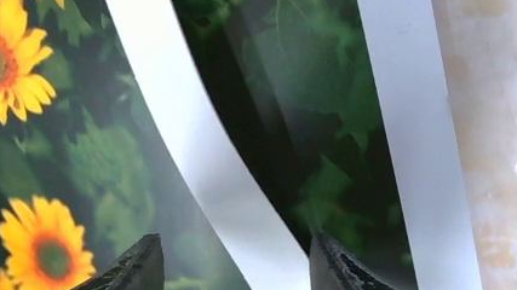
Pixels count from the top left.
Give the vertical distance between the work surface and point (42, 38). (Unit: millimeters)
0 millimetres
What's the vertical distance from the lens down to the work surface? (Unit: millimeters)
128 millimetres
